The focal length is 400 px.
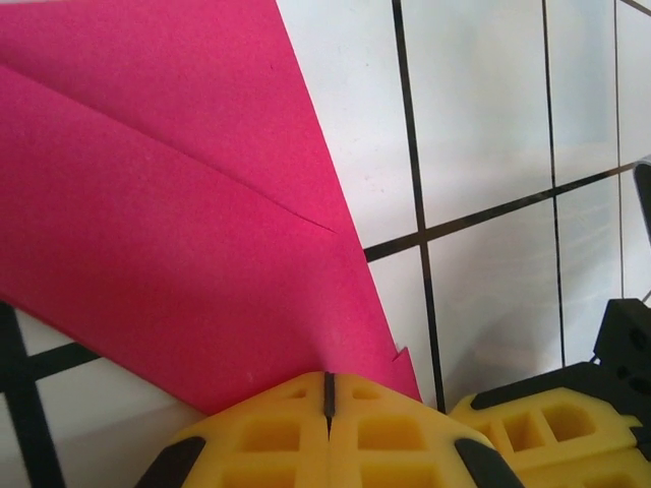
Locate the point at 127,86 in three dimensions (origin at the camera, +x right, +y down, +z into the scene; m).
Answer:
(-0.033, -0.027, 0.067)

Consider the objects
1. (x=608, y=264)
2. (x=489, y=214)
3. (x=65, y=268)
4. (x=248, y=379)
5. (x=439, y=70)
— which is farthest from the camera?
(x=608, y=264)

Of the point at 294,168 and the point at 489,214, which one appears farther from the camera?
the point at 489,214

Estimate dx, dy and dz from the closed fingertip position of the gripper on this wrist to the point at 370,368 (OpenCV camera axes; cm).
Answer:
(1.1, -0.2, 1.1)

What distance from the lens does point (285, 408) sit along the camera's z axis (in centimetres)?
7.4

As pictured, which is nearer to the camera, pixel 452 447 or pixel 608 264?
pixel 452 447

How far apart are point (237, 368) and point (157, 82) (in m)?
0.055

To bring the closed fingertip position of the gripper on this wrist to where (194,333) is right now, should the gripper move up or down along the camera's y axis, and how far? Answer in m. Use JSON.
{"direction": "up", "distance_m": 0.018}

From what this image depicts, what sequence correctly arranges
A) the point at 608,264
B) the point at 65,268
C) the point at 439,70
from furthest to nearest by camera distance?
the point at 608,264, the point at 439,70, the point at 65,268

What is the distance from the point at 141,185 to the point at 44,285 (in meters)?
0.021

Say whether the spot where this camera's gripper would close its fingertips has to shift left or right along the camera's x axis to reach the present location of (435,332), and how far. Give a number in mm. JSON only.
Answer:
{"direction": "right", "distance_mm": 34}

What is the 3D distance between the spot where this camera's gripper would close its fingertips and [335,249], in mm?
34

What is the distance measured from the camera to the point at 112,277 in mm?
64

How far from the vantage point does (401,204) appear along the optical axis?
0.374 ft

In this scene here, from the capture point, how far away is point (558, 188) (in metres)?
0.186

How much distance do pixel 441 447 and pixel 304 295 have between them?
0.041 meters

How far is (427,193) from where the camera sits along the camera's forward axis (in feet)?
0.400

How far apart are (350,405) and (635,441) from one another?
0.243 ft

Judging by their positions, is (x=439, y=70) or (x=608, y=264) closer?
(x=439, y=70)

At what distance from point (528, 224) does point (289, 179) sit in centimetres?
12.1

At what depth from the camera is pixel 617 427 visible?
0.099 metres

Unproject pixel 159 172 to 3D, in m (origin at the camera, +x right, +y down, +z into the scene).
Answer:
(-0.028, -0.013, 0.069)

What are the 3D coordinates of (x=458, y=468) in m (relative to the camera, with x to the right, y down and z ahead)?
(0.019, 0.032, 0.057)

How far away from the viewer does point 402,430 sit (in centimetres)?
7.2

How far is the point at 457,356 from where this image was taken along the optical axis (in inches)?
5.32

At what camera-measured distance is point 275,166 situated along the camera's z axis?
0.086 m

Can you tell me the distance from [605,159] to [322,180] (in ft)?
0.695
